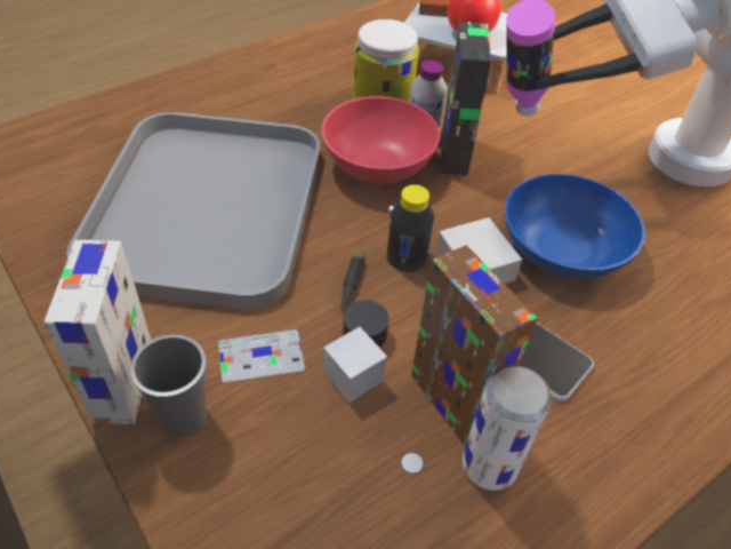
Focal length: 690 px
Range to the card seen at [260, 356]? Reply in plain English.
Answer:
I'd say 0.73 meters.
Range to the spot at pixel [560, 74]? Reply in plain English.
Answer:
I'd say 0.80 meters.
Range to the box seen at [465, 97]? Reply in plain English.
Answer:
I'd say 0.86 meters.
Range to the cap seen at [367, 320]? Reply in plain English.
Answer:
I'd say 0.74 meters.
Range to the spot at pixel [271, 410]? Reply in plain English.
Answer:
I'd say 0.69 meters.
